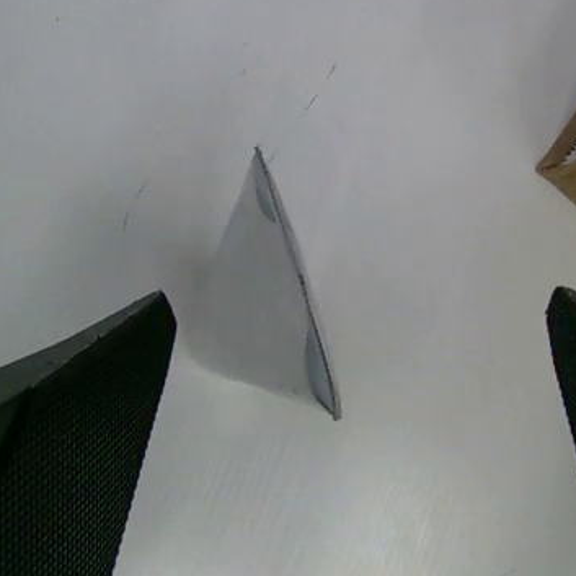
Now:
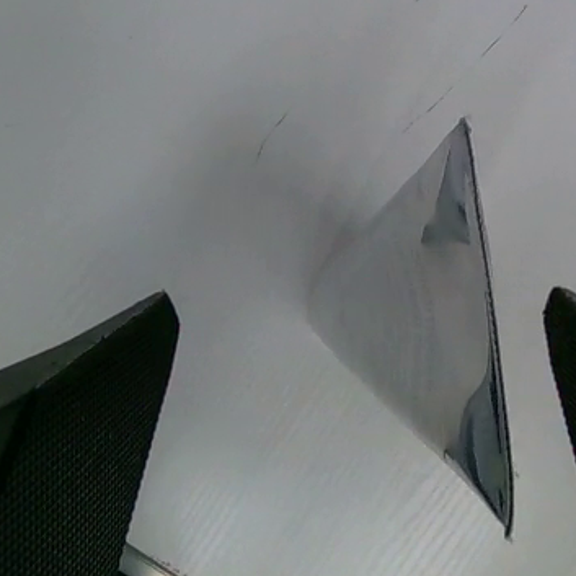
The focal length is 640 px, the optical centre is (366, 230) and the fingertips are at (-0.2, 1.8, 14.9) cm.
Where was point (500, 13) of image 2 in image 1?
[314, 73]
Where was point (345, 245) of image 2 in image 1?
[207, 277]
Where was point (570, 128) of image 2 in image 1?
[388, 156]
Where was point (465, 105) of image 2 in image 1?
[299, 151]
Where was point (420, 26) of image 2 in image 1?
[249, 93]
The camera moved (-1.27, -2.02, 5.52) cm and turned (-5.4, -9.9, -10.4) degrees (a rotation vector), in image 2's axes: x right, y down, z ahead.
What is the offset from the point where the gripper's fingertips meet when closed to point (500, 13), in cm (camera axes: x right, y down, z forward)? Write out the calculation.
Match in image 1: (314, 73)
Lens distortion: small
Without the rotation = (314, 73) rotated by (5.4, 9.9, 10.4) degrees = (460, 10)
Shift in x = 460 - 500 = -40 px
Pixels from centre = 460 - 366 = 94 px
Depth = (focal length * move right - pixels from centre * move ahead) / shift = (640 * (-1.27) - 94 * 5.52) / (-40) = (-812.8 - 518.88) / (-40) = -1331.68 / (-40) = 33.3 cm
Right of the camera = (x - centre x) * depth / focal length = (500 - 366) * 33.3 / 640 = 7.0 cm
Down from the camera = (y - centre y) * depth / focal length = (13 - 230) * 33.3 / 640 = -11.3 cm
Offset = (right, down, depth) - fingertips = (7.0, -11.3, 33.3) - (-0.2, 1.8, 14.9) = (7.2, -13.1, 18.4) cm
If I closed now, would that point be between the fingertips? no
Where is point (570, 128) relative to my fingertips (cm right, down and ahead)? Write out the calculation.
Match in image 1: (388, 156)
Lens distortion: small
Without the rotation = (388, 156) rotated by (5.4, 9.9, 10.4) degrees = (520, 107)
Shift in x = 520 - 570 = -50 px
Pixels from centre = 520 - 366 = 154 px
Depth = (focal length * move right - pixels from centre * move ahead) / shift = (640 * (-1.27) - 154 * 5.52) / (-50) = (-812.8 - 850.08) / (-50) = -1662.88 / (-50) = 33.3 cm
Right of the camera = (x - centre x) * depth / focal length = (570 - 366) * 33.3 / 640 = 10.6 cm
Down from the camera = (y - centre y) * depth / focal length = (128 - 230) * 33.3 / 640 = -5.3 cm
Offset = (right, down, depth) - fingertips = (10.6, -5.3, 33.3) - (-0.2, 1.8, 14.9) = (10.8, -7.1, 18.4) cm
If I closed now, would that point be between the fingertips? no
